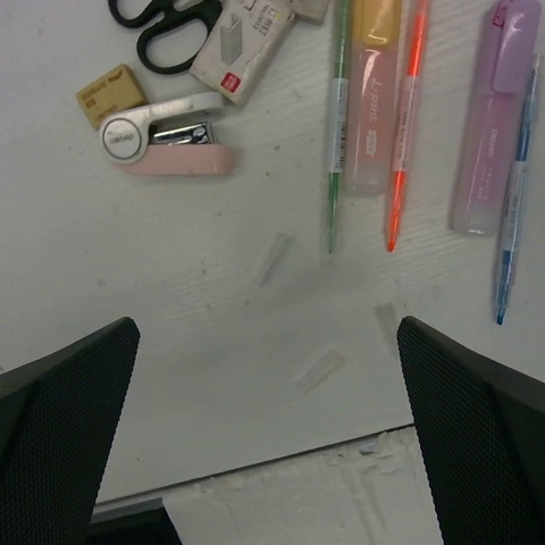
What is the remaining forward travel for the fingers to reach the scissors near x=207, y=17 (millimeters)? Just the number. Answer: 174
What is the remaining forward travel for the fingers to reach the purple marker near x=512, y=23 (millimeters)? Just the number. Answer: 152
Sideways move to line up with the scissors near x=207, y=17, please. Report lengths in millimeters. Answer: left by 32
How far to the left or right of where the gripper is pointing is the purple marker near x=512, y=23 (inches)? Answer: right by 4.7
